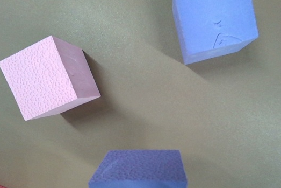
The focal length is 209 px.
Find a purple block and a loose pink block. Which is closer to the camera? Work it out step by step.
Purple block: pixel (138, 186), depth: about 12.5 cm
Loose pink block: pixel (48, 76), depth: about 19.0 cm
Comparison: 12.5 < 19.0
Closer to the camera: purple block
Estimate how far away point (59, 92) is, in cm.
19.2
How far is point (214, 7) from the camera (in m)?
0.170
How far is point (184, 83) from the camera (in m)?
0.240
